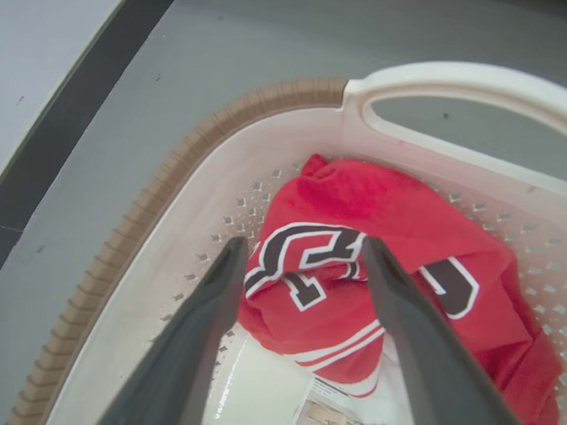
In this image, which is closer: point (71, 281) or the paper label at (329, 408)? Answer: The paper label at (329, 408)
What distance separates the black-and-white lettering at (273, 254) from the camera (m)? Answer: About 0.134 m
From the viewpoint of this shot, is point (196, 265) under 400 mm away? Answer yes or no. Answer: Yes
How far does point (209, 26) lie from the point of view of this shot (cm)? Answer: About 37.5 cm
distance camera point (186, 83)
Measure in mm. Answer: About 358 mm
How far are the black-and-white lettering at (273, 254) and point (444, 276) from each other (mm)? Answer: About 79 mm
